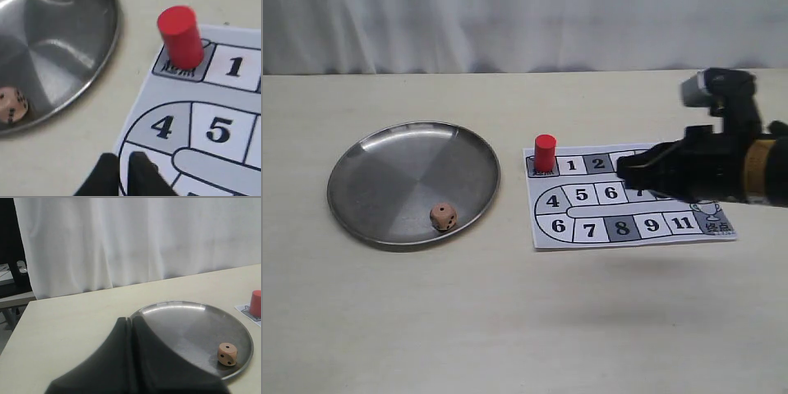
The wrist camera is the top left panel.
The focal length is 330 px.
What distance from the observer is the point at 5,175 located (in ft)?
1.069

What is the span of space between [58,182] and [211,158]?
0.141 meters

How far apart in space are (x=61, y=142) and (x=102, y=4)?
193 mm

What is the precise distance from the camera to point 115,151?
30.9cm

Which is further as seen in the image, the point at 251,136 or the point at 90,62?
the point at 90,62

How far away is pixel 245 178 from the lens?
0.263 meters

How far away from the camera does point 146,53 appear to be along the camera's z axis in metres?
0.368

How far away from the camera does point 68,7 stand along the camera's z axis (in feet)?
1.427

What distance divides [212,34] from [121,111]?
0.413 ft

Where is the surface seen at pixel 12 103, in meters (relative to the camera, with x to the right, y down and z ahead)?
(-0.119, 0.006, 0.328)

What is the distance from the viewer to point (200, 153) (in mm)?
285

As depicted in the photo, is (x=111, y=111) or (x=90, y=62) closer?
(x=111, y=111)

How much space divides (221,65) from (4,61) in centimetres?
26.6

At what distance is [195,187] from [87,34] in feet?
0.752

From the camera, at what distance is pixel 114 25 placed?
0.394 meters

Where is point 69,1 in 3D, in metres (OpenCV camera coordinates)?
(-0.082, -0.130, 0.439)

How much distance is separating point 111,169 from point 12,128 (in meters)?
0.270

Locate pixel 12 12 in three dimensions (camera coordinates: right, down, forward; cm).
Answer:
(-16.3, -11.8, 44.8)

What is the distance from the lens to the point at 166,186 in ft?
0.298

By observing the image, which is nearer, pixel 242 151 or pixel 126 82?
pixel 242 151

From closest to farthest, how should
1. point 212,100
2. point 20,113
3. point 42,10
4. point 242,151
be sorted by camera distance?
point 242,151, point 212,100, point 20,113, point 42,10

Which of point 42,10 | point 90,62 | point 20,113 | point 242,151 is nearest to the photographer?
point 242,151

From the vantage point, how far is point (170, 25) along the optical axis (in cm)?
29.8
